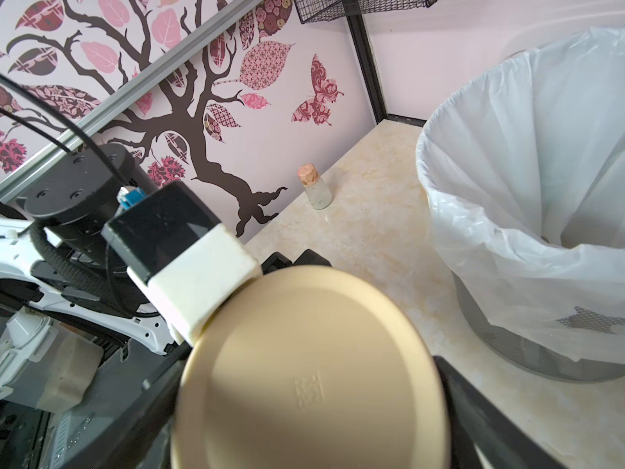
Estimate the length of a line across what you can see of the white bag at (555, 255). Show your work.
True size ≈ 36.2 cm
Edge pixels: (555, 42), (555, 377)
Size in the image = 377 - 42 = 335 px
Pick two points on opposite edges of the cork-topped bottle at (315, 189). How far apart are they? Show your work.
True size ≈ 12.3 cm
Edge pixels: (302, 166), (326, 207)
Size in the image = √((326 - 302)² + (207 - 166)²) = 48 px
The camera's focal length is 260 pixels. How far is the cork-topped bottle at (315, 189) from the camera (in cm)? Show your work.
Distance = focal length · true size / size in the image = 260 · 12.3 / 48 = 66.6 cm
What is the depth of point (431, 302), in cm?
45.3
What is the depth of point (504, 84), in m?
0.299
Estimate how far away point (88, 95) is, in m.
0.524
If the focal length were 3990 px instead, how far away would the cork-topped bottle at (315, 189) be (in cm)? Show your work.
Distance = focal length · true size / size in the image = 3990 · 12.3 / 48 = 1022.4 cm
